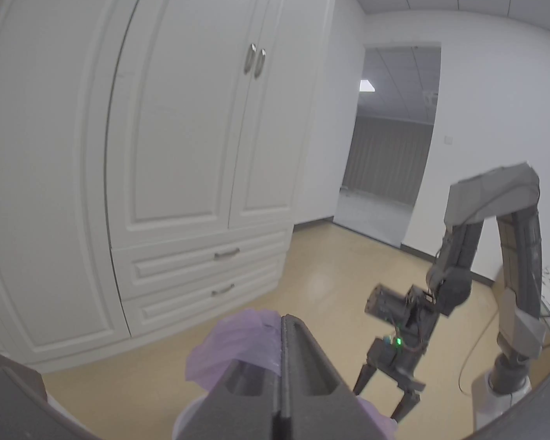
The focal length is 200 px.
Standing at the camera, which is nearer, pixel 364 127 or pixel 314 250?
pixel 314 250

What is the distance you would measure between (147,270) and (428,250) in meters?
2.400

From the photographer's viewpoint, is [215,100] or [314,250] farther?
[314,250]

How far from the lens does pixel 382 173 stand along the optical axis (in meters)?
5.533

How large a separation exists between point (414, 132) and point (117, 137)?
21.895ft

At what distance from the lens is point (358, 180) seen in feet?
20.002

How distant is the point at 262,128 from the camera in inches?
27.32

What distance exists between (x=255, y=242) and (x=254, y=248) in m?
0.029

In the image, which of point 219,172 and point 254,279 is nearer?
point 219,172

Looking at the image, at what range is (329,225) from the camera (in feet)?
8.382

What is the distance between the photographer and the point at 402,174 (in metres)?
5.105

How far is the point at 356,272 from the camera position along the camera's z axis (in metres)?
1.485

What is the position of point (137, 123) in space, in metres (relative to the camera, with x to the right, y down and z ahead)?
(-0.339, -0.234, 0.409)

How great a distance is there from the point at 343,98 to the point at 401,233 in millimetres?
2073

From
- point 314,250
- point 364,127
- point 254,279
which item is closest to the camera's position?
point 254,279

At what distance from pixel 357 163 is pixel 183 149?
6.620m

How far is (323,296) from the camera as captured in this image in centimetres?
115.3

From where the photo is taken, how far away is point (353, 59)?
1.885m

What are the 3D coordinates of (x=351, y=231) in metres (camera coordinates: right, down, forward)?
(0.975, 0.154, 2.491)

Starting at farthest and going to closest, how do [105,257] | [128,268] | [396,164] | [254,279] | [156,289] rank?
[396,164]
[254,279]
[156,289]
[128,268]
[105,257]

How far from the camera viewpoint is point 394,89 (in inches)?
146.08

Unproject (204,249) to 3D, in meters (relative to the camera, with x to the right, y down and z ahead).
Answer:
(-0.249, 0.102, 0.687)

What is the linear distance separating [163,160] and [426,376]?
128.3 cm
